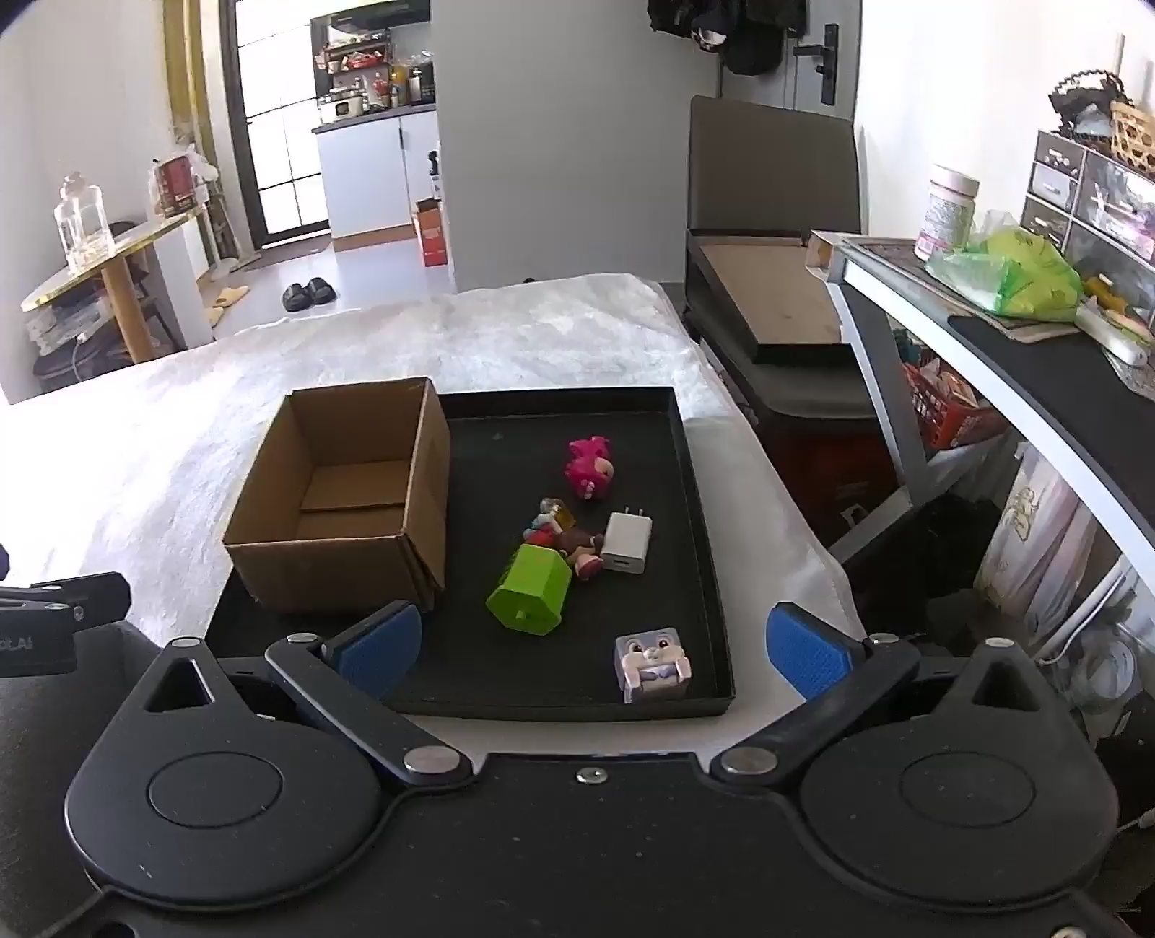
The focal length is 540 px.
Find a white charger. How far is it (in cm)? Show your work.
Pixel: (626, 544)
Opposite edges: (603, 539), (647, 547)
Size in the image = sqrt((647 - 603)**2 + (547 - 539)**2) = 45 px
Actual size ~ 3.6 cm
Distance from the camera = focal length * actual size / size in the image = 540 * 3.6 / 45 = 43.2 cm
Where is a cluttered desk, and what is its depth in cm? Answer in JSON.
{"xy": [1011, 317], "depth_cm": 29.9}
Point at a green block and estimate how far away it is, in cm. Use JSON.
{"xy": [531, 592], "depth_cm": 36.7}
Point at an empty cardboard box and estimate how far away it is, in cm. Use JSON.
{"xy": [346, 496], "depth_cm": 48.7}
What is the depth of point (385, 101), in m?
2.216
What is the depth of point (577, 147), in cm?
149.8
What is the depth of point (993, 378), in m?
0.262
